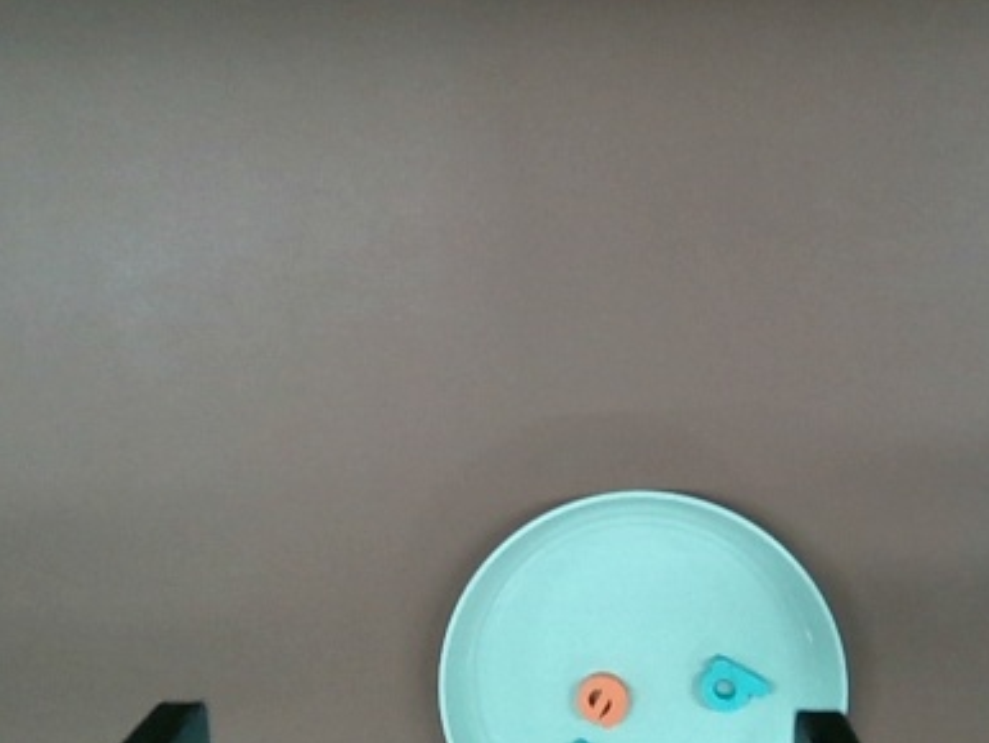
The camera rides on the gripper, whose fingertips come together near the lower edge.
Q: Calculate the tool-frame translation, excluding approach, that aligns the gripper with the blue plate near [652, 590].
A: Go 52 mm to the right and 89 mm down.
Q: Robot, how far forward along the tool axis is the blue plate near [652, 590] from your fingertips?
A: Estimated 324 mm.
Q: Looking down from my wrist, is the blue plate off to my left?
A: no
